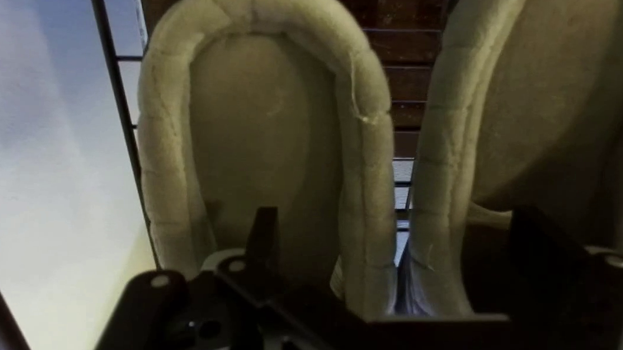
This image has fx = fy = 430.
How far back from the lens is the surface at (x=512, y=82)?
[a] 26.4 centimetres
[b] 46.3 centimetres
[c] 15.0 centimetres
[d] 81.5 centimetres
c
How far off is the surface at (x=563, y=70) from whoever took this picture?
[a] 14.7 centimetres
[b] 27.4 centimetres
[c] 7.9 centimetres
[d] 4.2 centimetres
a
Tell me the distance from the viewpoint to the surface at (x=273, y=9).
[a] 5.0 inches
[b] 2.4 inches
a
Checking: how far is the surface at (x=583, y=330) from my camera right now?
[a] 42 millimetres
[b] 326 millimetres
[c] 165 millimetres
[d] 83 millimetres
d
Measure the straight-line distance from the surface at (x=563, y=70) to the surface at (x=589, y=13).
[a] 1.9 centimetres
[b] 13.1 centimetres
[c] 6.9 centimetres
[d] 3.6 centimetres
a
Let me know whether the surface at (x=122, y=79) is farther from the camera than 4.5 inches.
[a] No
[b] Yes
b
